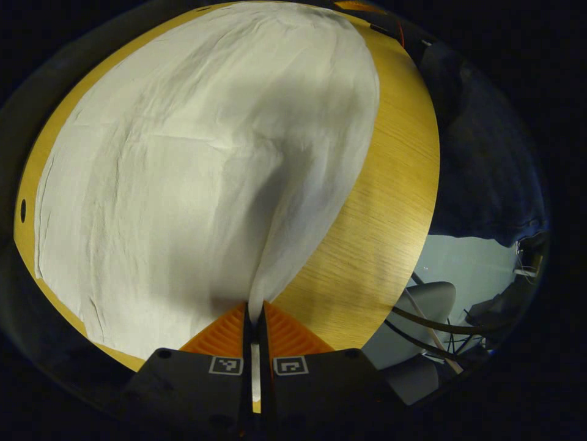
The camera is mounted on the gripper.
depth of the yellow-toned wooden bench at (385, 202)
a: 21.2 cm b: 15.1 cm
b

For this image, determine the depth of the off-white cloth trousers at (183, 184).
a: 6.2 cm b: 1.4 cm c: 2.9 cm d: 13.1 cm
d

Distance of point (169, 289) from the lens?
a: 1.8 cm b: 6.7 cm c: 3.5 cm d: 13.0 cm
d

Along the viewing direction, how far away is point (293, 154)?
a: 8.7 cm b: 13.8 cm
b

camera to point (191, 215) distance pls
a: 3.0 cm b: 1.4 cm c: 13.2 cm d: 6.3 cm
c

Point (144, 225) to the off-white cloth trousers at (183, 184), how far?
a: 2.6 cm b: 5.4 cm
b

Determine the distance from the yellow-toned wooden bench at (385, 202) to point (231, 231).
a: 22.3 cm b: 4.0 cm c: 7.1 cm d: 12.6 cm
d

